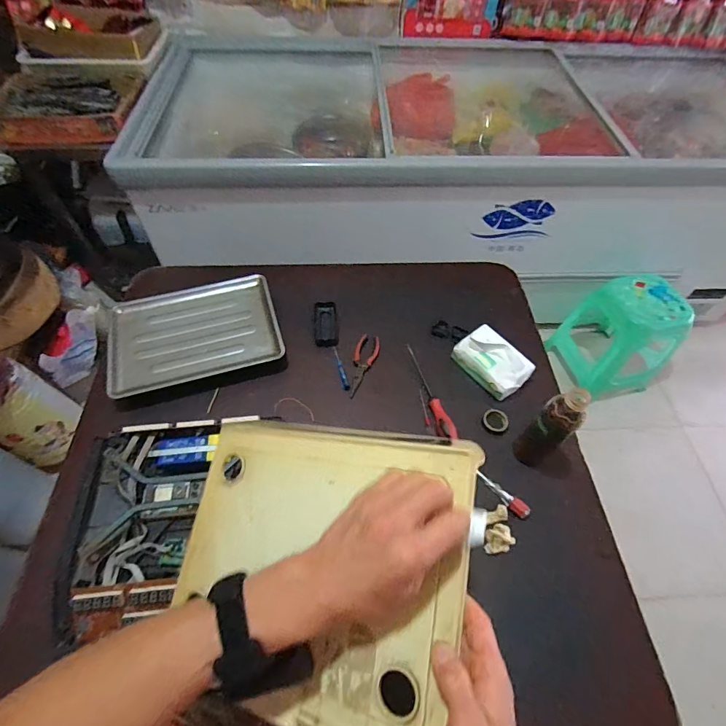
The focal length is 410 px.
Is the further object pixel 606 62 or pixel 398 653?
pixel 606 62

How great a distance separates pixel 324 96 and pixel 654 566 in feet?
7.612

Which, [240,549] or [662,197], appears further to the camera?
[662,197]

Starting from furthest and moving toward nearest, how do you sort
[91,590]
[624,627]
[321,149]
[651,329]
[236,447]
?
1. [321,149]
2. [651,329]
3. [624,627]
4. [91,590]
5. [236,447]

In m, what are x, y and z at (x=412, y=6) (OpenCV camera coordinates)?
(0.216, -1.563, 1.796)

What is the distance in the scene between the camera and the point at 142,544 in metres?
0.628

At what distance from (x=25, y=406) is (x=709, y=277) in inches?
96.56

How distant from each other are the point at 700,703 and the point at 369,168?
1.984 meters

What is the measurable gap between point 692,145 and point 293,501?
2.138 metres

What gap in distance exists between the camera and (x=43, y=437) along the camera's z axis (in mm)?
1281

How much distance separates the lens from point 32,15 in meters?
1.911

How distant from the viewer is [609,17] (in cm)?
175.3

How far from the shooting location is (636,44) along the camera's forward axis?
71.02 inches

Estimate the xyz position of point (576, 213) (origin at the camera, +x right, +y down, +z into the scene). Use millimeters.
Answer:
(809, -566, 1552)

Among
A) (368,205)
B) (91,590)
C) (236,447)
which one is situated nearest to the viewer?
(236,447)

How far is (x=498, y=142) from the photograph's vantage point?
1651 millimetres

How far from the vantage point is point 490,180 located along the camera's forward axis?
1536 millimetres

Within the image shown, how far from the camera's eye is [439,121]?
1806 mm

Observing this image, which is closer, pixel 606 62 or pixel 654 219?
pixel 654 219

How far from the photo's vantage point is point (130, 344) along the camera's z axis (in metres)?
0.824

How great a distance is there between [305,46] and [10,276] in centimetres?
154.2

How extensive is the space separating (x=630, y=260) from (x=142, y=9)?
91.94 inches

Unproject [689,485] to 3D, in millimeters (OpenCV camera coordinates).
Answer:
(1130, 422, 1414)
